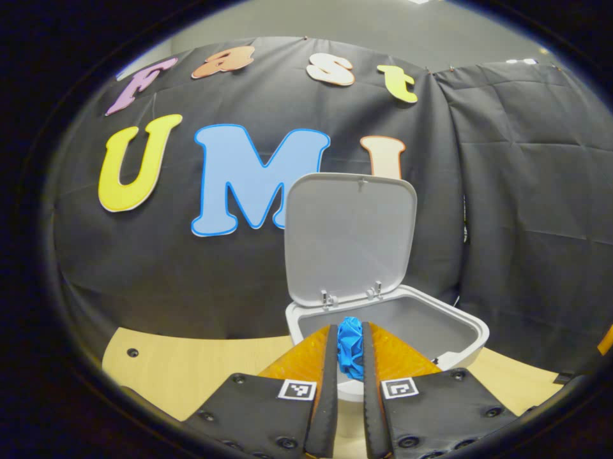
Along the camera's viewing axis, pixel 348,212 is thirty centimetres out.
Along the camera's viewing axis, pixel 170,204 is forty-eight centimetres out.
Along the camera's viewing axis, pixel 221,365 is forty-five centimetres out.
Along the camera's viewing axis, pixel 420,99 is seventy-two centimetres out.
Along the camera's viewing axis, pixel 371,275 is thirty-three centimetres out.
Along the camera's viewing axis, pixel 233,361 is forty-eight centimetres out.
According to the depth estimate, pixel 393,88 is sixty-eight centimetres from the camera.
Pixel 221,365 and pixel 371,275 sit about fifty-five centimetres from each other.
